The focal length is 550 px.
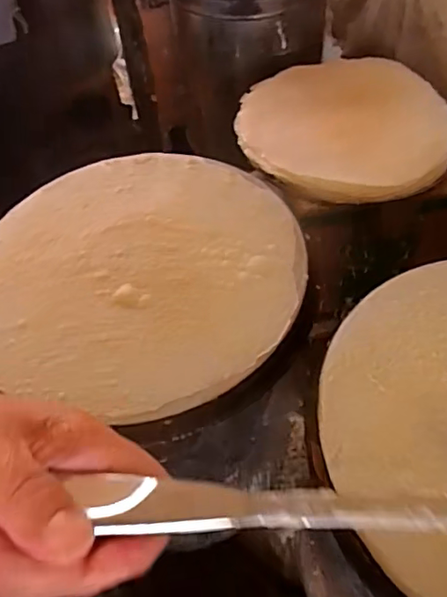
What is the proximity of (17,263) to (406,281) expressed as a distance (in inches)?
17.50

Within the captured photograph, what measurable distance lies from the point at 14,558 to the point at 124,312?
416mm

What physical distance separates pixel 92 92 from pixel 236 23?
960 millimetres

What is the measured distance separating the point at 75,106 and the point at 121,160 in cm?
143.4

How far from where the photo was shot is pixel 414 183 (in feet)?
3.085

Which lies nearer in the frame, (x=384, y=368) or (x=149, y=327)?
(x=384, y=368)

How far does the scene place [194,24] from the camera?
1.205 m

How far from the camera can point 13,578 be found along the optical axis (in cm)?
18.4

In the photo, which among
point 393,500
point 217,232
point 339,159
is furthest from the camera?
point 339,159

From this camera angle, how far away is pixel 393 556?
429 mm

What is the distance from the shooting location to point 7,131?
2011mm

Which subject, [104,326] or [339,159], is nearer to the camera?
[104,326]

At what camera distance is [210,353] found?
557 millimetres

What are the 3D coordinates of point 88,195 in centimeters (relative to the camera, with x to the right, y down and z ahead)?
(-17.6, -13.6, 71.3)

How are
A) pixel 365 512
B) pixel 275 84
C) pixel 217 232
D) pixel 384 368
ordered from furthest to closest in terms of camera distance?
pixel 275 84, pixel 217 232, pixel 384 368, pixel 365 512

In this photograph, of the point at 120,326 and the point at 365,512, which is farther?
the point at 120,326

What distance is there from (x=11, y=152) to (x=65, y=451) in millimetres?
2094

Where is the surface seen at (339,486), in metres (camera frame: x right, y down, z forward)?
(0.097, 0.156, 0.468)

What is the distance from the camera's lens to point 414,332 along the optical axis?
55.0 cm

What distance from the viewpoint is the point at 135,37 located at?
1597 millimetres

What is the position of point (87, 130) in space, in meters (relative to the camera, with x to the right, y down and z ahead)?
(-0.524, -0.649, 2.100)

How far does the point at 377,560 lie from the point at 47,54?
1886mm

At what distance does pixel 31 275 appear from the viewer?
63.7 cm
